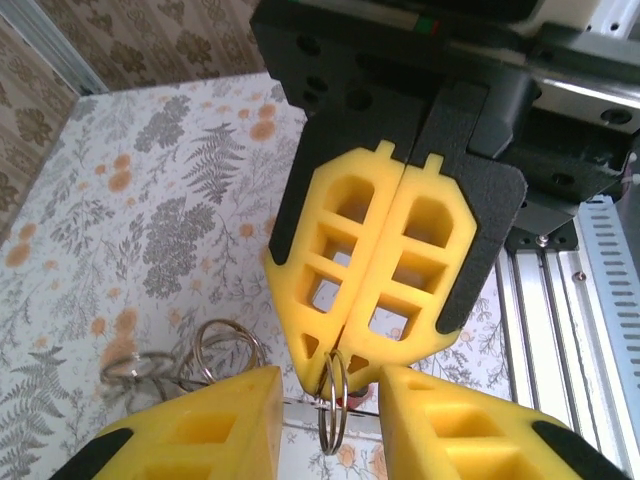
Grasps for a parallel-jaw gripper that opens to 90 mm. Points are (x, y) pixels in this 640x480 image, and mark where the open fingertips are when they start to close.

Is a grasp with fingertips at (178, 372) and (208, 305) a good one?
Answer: No

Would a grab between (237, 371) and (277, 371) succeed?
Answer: No

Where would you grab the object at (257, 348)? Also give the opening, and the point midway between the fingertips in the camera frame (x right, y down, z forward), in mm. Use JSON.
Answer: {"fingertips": [[191, 371], [259, 325]], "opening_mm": 90, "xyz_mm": [-109, 120, 434]}

